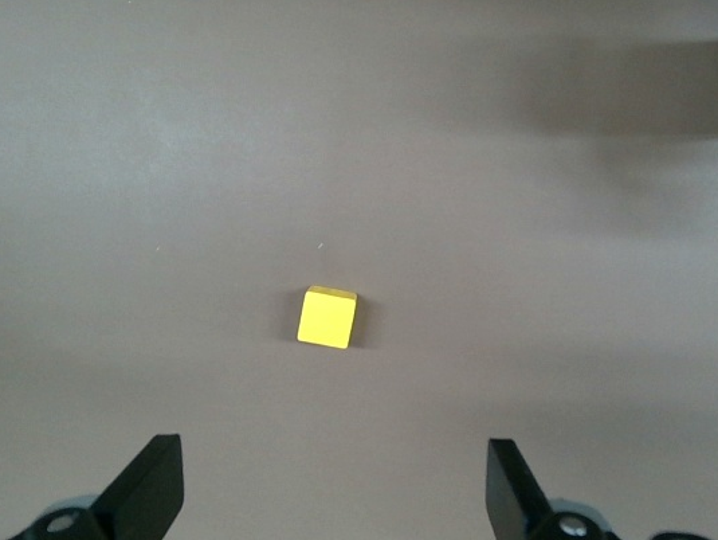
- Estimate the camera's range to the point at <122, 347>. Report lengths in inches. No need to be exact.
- Around 22 inches
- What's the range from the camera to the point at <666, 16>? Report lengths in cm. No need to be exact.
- Around 51 centimeters
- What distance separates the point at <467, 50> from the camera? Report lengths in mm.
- Around 520 millimeters
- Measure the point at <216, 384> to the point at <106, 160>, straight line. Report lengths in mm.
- Around 265 millimeters
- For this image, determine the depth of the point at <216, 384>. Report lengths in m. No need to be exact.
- Around 0.57 meters
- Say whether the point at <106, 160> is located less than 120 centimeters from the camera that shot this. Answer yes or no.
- Yes
